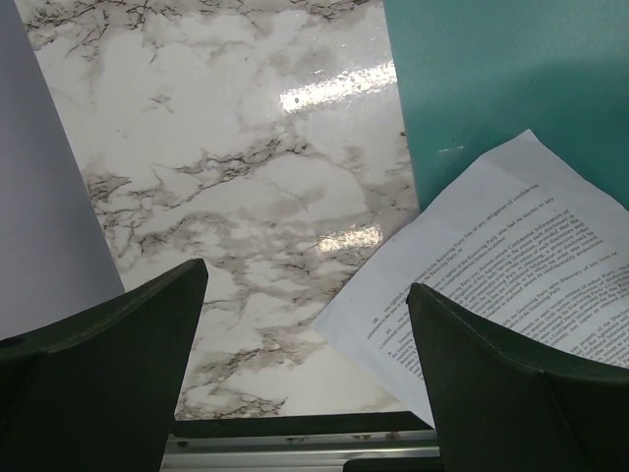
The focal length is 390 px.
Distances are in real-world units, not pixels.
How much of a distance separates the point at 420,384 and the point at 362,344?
5.7 centimetres

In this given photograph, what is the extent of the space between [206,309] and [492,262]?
225 mm

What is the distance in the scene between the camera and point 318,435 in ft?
1.141

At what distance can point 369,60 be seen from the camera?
239mm

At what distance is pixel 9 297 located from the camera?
27.4 cm

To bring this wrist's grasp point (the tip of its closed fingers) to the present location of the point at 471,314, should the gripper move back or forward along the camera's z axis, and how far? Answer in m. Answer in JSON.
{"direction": "back", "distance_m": 0.043}

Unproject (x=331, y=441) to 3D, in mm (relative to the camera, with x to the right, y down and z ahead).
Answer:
(13, 183, 350)

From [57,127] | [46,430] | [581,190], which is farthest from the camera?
[57,127]

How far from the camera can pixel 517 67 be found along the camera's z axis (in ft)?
0.740

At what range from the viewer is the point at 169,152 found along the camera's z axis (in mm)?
282

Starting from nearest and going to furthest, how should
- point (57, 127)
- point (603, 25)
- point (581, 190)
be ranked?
point (603, 25)
point (581, 190)
point (57, 127)

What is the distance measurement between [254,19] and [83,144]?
0.533 feet

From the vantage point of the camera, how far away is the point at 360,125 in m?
0.253

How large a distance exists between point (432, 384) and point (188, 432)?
0.338 meters

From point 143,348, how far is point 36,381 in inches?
1.52

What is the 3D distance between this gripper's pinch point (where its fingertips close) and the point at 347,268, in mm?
141

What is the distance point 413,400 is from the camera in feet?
1.028

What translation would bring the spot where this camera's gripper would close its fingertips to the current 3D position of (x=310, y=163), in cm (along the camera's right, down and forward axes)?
(0.1, -7.2, 11.7)

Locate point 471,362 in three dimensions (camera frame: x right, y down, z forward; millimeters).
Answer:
(36, 28, 88)

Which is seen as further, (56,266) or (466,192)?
(56,266)

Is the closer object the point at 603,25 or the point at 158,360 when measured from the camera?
the point at 158,360

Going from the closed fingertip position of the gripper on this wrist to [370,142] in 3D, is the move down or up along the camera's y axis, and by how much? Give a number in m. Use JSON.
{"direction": "up", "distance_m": 0.084}

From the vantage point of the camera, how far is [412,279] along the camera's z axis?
280mm

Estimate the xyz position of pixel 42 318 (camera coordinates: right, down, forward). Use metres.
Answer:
(-0.214, 0.060, 0.296)

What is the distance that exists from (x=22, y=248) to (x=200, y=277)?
22.0 centimetres

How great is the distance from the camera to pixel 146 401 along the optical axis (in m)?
0.104

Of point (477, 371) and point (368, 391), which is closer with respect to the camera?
point (477, 371)
